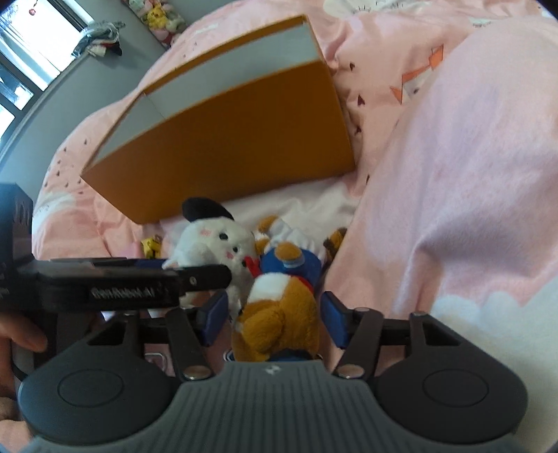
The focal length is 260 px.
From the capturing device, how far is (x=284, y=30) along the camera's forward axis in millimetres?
286

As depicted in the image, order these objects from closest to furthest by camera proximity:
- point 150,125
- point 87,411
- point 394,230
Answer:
1. point 87,411
2. point 394,230
3. point 150,125

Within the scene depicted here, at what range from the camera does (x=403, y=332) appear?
79 millimetres

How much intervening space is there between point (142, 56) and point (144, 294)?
220.3 centimetres

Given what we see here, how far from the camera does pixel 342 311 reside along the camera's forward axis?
0.328 ft

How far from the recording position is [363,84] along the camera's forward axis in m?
0.25

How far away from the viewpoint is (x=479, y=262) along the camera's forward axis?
0.09 metres

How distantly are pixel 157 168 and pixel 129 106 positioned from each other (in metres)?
0.20

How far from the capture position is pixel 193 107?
18.3 centimetres

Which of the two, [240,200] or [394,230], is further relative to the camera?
[240,200]

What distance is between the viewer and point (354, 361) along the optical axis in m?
0.06

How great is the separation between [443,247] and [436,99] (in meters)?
0.10

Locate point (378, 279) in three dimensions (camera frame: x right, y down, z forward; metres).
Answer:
(0.069, 0.032, 0.166)

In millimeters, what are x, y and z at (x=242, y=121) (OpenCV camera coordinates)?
(-27, -90, 196)

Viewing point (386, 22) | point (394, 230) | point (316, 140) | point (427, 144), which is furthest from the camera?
point (386, 22)

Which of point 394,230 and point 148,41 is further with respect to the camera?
point 148,41

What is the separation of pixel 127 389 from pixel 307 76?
0.638 ft

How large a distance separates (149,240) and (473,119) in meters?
0.35

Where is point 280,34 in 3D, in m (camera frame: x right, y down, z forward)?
(0.008, -0.283, 0.292)

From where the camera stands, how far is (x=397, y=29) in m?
0.25

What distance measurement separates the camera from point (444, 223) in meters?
0.10

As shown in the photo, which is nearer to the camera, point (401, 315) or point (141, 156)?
point (401, 315)

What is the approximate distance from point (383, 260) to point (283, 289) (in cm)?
7.5
